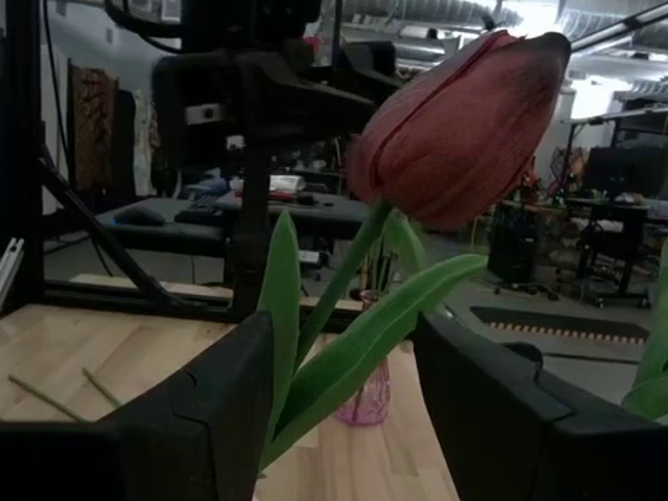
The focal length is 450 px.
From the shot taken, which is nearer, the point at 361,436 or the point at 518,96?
the point at 518,96

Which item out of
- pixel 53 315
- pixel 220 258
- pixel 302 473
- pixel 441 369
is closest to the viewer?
pixel 441 369

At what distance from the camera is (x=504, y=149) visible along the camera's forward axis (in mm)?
102

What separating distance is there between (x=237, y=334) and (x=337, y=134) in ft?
0.585

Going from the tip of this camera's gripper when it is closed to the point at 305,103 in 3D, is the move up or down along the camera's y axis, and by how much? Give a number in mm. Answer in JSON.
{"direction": "up", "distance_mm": 98}

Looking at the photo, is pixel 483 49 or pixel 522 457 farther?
pixel 483 49

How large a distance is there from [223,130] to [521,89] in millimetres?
189

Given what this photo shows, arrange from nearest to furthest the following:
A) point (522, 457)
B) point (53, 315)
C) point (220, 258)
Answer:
point (522, 457), point (53, 315), point (220, 258)

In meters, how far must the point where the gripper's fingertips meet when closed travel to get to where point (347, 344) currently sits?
0.022

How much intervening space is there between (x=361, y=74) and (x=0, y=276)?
2.115 ft

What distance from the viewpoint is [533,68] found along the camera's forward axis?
10.0 cm

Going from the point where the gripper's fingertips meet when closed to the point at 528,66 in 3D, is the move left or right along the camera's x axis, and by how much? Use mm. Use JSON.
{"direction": "right", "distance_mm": 38}

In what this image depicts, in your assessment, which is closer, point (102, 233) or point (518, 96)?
point (518, 96)

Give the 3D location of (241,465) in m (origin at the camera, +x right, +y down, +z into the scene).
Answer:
(-0.016, 0.036, 0.075)

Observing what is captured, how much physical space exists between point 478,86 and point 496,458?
0.247ft

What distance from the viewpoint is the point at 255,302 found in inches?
29.20

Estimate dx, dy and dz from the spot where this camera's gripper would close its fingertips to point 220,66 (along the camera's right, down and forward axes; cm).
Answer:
(-6.6, -12.0, 13.5)

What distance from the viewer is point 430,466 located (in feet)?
1.488

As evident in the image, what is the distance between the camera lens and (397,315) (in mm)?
129

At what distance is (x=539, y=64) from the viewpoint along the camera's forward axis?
0.330 ft

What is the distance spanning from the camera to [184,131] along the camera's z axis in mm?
240

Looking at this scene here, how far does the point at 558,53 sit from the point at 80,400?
53.9 centimetres

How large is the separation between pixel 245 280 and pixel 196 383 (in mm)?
675

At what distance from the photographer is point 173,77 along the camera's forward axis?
0.757 feet

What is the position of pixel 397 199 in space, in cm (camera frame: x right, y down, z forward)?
(1.5, -1.2, 11.2)

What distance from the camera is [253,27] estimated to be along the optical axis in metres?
0.287

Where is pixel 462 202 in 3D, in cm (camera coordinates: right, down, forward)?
(3.0, -1.1, 10.7)
